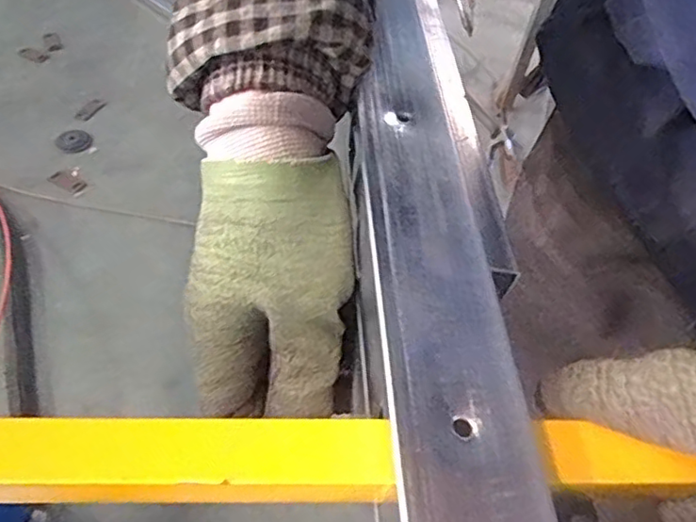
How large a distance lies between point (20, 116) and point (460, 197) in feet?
5.317

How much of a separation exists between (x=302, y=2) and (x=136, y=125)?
140.4cm

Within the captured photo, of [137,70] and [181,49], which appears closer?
[181,49]

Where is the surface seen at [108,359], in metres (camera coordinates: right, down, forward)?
(-0.459, 0.189, 1.115)

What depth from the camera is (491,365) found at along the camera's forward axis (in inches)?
7.17

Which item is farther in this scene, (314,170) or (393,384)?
(314,170)

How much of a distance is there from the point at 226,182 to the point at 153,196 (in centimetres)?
122.7

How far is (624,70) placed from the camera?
37.4 cm

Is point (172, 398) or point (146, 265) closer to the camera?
point (172, 398)

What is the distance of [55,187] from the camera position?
4.495 feet

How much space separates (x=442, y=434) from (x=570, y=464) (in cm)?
4.1

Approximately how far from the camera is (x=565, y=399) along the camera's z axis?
0.186m

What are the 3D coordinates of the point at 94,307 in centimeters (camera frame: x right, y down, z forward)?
(-51.4, 9.5, 117.9)

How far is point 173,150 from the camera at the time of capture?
4.766 feet

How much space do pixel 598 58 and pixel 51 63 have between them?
5.653 ft

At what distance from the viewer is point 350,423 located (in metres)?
0.177

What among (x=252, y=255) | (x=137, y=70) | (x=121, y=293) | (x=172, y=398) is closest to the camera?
(x=252, y=255)

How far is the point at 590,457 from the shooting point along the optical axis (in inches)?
7.00

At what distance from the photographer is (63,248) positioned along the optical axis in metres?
1.255

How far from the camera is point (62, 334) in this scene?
3.692 feet

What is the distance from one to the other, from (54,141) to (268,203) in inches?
56.57

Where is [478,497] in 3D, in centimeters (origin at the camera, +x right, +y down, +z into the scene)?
(3.4, 6.2, 15.7)

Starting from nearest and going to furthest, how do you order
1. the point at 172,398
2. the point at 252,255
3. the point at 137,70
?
the point at 252,255 → the point at 172,398 → the point at 137,70
